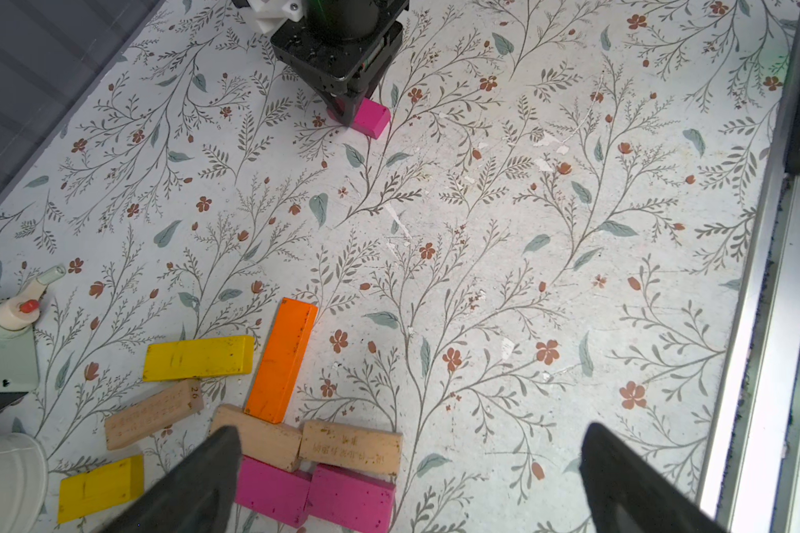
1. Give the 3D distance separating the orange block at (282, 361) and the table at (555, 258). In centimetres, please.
24 centimetres
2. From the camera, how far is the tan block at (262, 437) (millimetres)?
263 millimetres
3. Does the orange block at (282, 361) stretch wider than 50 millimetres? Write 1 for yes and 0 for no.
0
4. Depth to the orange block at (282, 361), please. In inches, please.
11 inches
